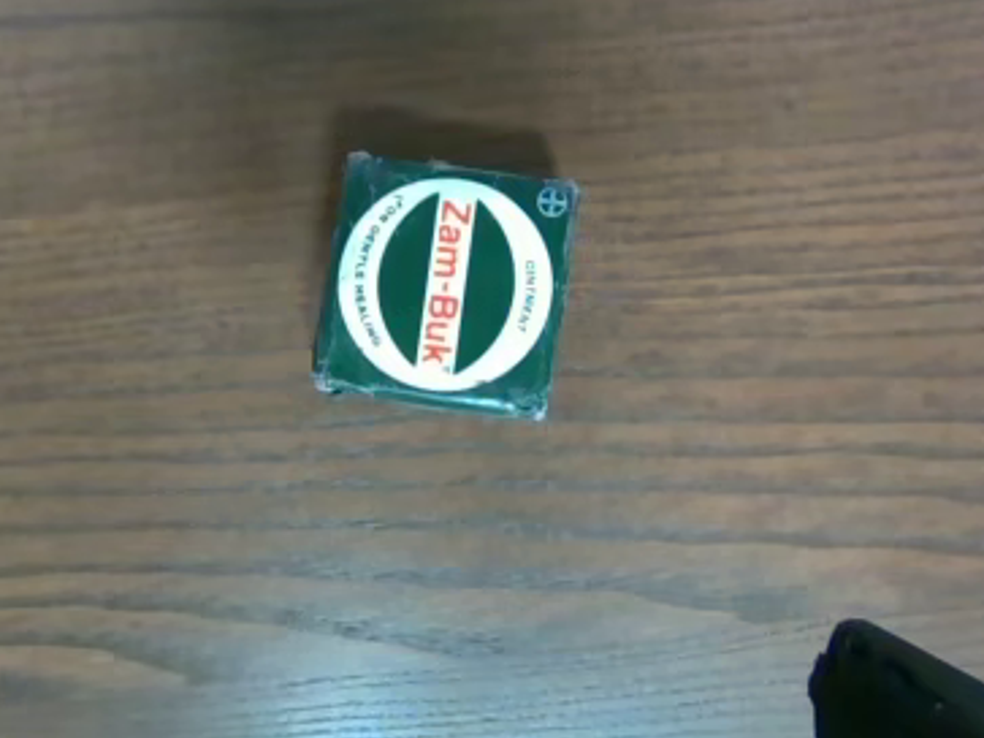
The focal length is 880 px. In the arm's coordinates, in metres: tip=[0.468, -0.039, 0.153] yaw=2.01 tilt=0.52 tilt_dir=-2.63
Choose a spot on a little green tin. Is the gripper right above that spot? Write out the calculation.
Little green tin: at (448, 283)
Going straight down, the gripper lands at: (396, 510)
Gap right in the picture ≈ 0.014 m
Gap up in the picture ≈ 0.062 m
Picture right, in the arm's axes = (cos(yaw), sin(yaw)) = (cos(2.01), sin(2.01)) = (-0.425, 0.905)
Picture up, in the arm's axes = (-sin(yaw), cos(yaw)) = (-0.905, -0.425)
Move = gap right × picture right + gap up × picture up = 0.014 × (-0.425, 0.905) + 0.062 × (-0.905, -0.425) = (-0.062, -0.014) m
Goal = tip + move = (0.468, -0.039) + (-0.062, -0.014) = (0.406, -0.053) m
Distance to move = √((-0.062)² + (-0.014)²) = 0.064 m
Lined up (within 0.02 m)? 0.064 ≥ 0.02, so no
